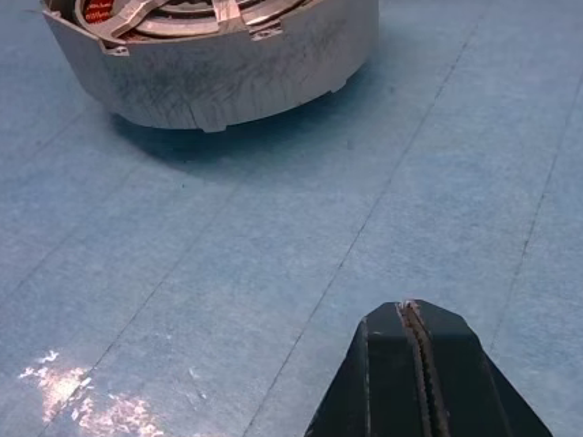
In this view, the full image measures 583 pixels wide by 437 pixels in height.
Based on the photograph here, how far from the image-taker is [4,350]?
12.7 centimetres

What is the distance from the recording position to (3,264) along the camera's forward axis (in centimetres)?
14.5

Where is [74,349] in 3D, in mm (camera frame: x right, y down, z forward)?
(-49, 30, 124)

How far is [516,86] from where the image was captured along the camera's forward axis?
163 mm

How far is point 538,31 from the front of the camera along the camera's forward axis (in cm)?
18.1

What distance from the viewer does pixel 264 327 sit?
0.121 m

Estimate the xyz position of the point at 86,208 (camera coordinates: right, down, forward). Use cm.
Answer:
(-5.7, -0.2, 15.6)

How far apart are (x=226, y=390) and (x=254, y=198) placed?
5.5 cm

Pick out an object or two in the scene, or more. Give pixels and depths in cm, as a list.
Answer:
- housing (213,61): 13.9 cm

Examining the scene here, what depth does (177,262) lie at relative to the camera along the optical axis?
0.138 metres

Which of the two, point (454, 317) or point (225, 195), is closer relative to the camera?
point (454, 317)

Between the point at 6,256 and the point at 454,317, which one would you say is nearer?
the point at 454,317

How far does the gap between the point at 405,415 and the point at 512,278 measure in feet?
0.229

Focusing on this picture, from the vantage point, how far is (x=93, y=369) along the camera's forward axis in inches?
4.73

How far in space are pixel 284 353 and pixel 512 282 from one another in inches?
2.17

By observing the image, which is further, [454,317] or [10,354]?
[10,354]

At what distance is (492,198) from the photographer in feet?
0.446

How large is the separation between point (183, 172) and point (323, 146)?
4.1 centimetres
